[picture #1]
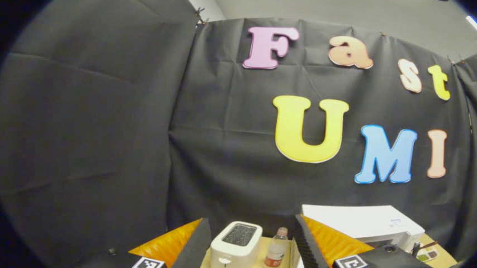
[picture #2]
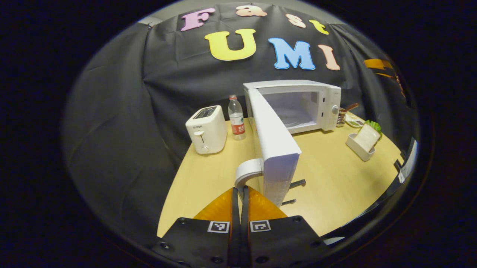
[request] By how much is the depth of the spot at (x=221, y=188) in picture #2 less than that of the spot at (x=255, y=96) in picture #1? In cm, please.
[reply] 48.4 cm
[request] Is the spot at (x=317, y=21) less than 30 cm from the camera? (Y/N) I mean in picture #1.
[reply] N
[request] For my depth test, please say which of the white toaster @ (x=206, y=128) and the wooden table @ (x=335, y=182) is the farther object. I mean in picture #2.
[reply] The white toaster
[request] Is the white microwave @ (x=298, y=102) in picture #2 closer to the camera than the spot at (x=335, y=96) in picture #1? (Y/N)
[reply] Y
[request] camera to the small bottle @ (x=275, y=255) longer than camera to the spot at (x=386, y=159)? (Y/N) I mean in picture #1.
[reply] N
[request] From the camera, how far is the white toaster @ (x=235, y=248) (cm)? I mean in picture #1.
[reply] About 44.0 cm
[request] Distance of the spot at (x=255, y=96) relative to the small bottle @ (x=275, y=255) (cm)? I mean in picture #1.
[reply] About 76.8 cm
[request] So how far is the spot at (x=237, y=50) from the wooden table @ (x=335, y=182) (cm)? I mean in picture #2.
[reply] About 93.5 cm
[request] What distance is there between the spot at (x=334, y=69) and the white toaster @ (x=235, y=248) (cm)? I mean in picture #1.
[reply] About 97.3 cm
